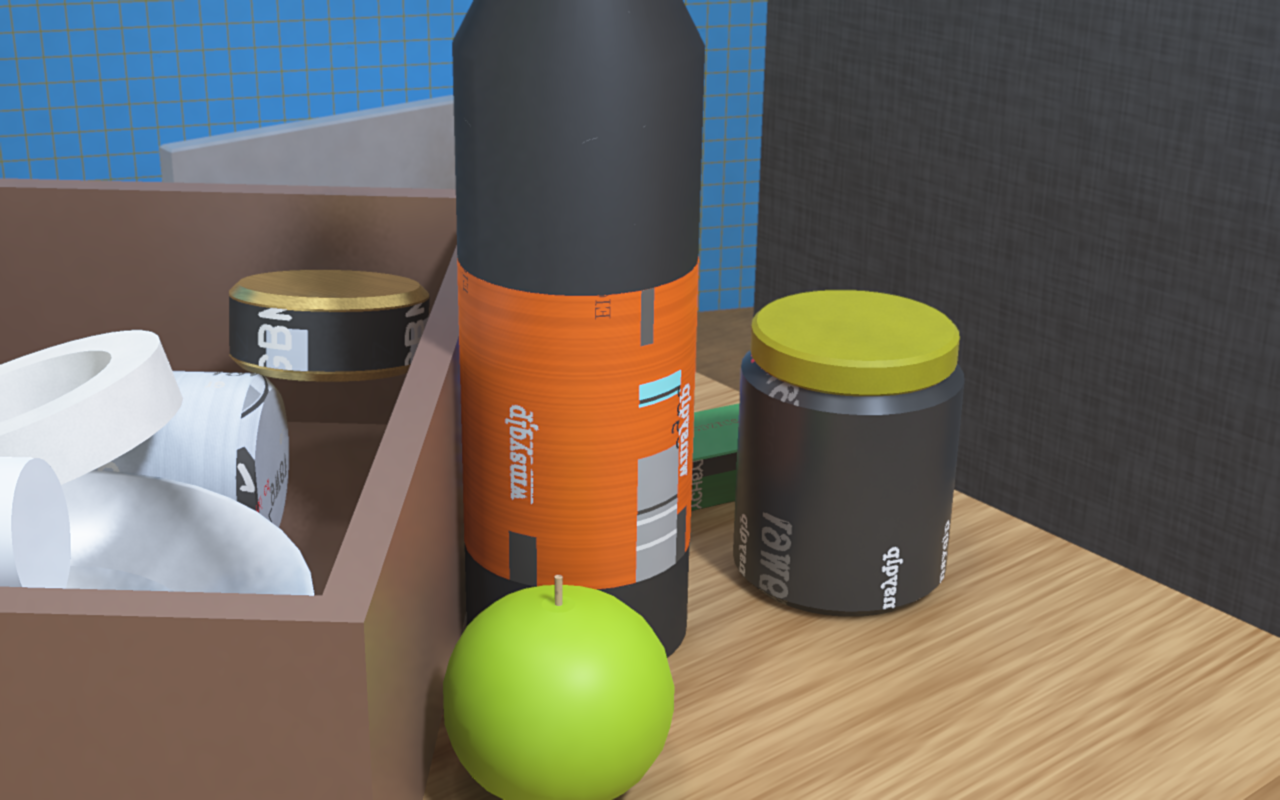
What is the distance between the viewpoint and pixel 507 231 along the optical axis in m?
0.608

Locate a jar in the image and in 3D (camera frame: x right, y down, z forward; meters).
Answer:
[847, 451], at (0.080, 0.020, 0.685)

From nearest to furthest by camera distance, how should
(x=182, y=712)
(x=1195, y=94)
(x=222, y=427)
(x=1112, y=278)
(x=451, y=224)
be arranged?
1. (x=182, y=712)
2. (x=222, y=427)
3. (x=451, y=224)
4. (x=1195, y=94)
5. (x=1112, y=278)

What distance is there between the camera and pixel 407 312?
74.7 centimetres

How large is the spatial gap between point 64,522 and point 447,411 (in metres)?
0.140

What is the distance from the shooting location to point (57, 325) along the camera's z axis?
2.829 feet

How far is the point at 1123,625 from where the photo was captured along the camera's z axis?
0.718 m

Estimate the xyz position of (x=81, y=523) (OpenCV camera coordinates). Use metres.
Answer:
(-0.211, 0.047, 0.672)

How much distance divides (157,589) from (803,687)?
0.242 meters

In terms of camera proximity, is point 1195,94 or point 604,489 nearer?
point 604,489

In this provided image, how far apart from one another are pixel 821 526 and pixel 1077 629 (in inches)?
4.46

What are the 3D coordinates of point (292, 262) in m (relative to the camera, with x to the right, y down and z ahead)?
(-0.165, -0.065, 0.846)

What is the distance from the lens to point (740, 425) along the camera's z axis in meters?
0.723

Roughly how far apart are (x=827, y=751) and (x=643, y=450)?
0.125 m

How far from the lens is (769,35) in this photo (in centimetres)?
132.1

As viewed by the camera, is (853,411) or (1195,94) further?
(1195,94)

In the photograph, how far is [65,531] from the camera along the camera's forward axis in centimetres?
57.1

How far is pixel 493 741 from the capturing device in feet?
1.854
